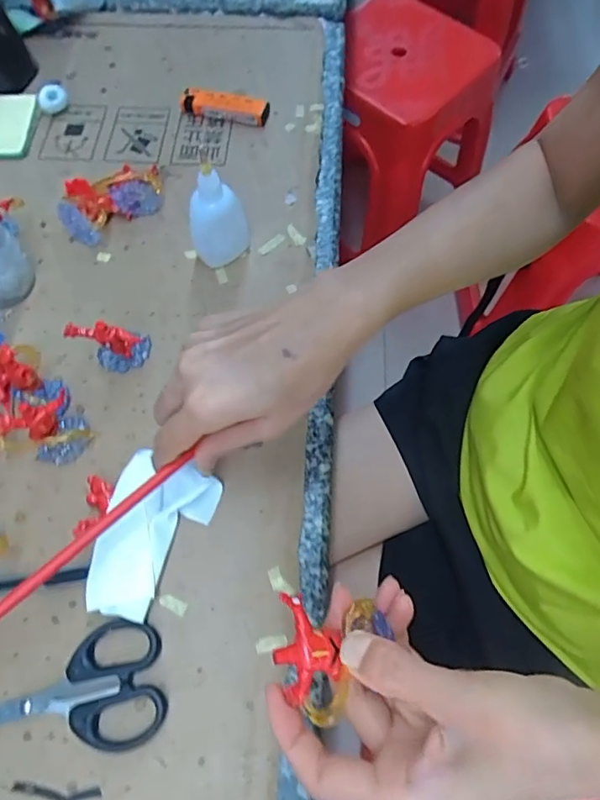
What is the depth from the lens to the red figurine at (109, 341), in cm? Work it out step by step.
Edge pixels: (63, 331), (147, 360)
True size parallel to the image plane ≈ 6.2 cm
Size in the image = √((147 − 63)² + (360 − 331)²) = 89 px
Focal length ≈ 530 px
Depth = focal length × true size ÷ size in the image = 530 × 6.2 ÷ 89 = 36.9 cm
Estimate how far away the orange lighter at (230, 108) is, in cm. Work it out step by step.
Edge pixels: (181, 98), (269, 113)
True size parallel to the image plane ≈ 8.1 cm
Size in the image = √((269 − 181)² + (113 − 98)²) = 89 px
Depth = focal length × true size ÷ size in the image = 530 × 8.1 ÷ 89 = 48.2 cm
